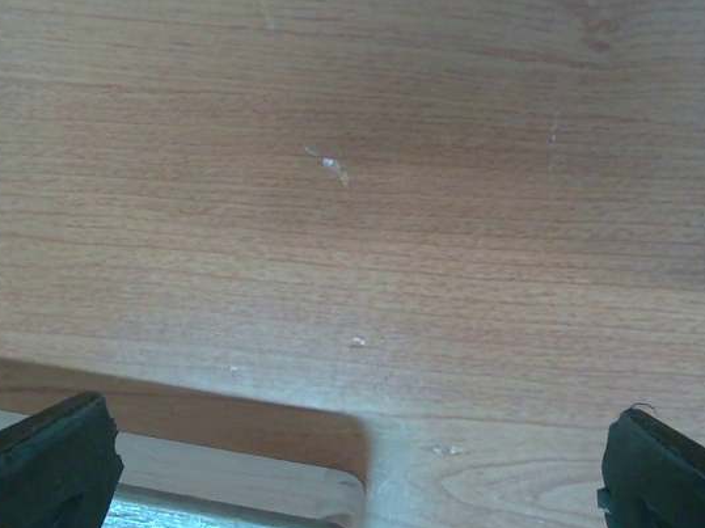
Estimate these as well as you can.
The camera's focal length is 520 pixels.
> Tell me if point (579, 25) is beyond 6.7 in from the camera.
no
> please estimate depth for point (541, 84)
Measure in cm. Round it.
12 cm
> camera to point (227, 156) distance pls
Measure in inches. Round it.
5 in
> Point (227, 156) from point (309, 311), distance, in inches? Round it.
2 in
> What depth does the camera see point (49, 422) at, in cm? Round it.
8 cm
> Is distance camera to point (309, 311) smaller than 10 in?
yes
